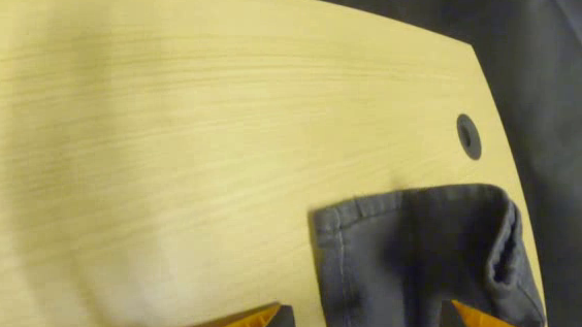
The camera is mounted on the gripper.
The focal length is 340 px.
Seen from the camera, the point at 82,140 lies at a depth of 5.7 inches.
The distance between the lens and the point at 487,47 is 27.3 inches.
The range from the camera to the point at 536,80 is 23.4 inches.
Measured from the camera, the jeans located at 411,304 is 9.0 inches away.
